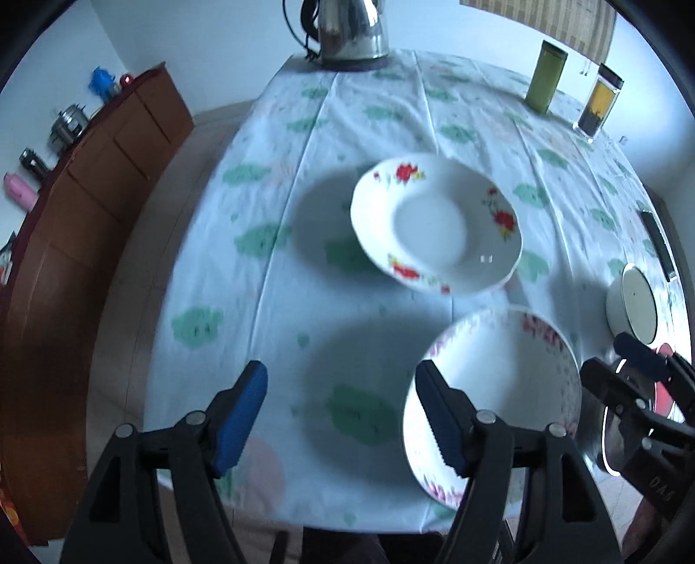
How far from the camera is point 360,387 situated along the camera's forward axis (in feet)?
0.709

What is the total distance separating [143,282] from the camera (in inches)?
48.94

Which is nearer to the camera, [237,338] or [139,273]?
[237,338]

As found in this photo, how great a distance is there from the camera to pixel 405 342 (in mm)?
226

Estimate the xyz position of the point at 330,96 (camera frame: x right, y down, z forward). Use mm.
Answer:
(-18, -361, 378)

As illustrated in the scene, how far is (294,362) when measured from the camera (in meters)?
0.228

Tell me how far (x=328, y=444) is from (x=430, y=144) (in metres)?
0.374

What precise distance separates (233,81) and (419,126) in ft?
6.705

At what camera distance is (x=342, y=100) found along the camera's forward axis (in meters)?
0.369

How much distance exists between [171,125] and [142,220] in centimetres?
87.5

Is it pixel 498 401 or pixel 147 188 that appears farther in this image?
pixel 147 188

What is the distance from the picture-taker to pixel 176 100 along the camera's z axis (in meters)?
1.433

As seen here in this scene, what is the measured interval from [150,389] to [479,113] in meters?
0.633

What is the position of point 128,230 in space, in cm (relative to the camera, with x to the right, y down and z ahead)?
(-146.5, -46.2, 136.7)

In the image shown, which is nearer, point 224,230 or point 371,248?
point 371,248

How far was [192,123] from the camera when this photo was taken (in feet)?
5.688

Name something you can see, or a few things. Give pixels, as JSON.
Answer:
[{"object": "brown cabinet", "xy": [78, 243]}]

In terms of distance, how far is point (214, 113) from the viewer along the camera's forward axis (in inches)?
67.09
